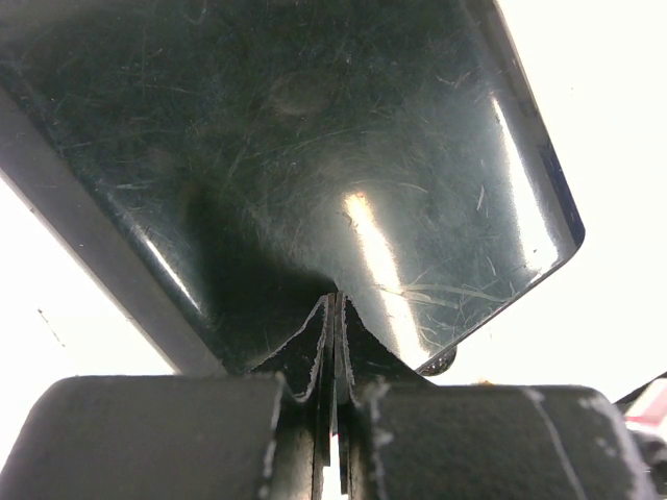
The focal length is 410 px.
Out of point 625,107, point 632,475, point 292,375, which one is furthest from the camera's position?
point 625,107

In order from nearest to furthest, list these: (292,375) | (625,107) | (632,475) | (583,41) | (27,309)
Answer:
(632,475) < (292,375) < (27,309) < (583,41) < (625,107)

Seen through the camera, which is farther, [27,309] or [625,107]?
[625,107]

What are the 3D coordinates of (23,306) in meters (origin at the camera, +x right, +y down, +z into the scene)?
(-0.225, 0.039, 0.287)

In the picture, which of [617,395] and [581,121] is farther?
[617,395]

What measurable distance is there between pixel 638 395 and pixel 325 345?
1.798 ft

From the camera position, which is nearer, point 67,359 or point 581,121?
point 67,359

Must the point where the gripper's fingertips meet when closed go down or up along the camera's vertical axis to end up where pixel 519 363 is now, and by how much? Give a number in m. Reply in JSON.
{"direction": "down", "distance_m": 0.098}

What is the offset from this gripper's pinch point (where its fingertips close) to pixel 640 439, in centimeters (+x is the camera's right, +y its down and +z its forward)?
(15.7, 7.8, 5.9)

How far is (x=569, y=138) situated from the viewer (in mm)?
383

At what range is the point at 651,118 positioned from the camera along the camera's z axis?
404mm

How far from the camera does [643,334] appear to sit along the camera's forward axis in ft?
1.530

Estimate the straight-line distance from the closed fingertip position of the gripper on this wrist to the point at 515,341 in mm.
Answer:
331

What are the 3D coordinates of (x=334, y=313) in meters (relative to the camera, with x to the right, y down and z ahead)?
(-0.002, 0.019, 0.127)

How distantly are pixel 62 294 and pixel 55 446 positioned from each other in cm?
31.9

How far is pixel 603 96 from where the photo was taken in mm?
384

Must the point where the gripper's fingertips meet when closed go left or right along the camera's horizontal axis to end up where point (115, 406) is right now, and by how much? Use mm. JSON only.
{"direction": "left", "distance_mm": 16}

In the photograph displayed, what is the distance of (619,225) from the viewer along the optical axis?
0.423 metres

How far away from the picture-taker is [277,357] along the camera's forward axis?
89mm

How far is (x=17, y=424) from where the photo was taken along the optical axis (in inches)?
11.89

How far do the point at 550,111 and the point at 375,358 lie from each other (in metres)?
0.371

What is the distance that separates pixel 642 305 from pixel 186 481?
0.556 meters

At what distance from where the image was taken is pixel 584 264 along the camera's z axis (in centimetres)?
42.0

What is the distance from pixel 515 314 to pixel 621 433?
41.1 centimetres

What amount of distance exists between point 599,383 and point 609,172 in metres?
0.240

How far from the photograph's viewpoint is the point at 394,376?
0.082 m

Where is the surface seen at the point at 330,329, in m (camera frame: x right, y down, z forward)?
(-0.002, 0.022, 0.113)
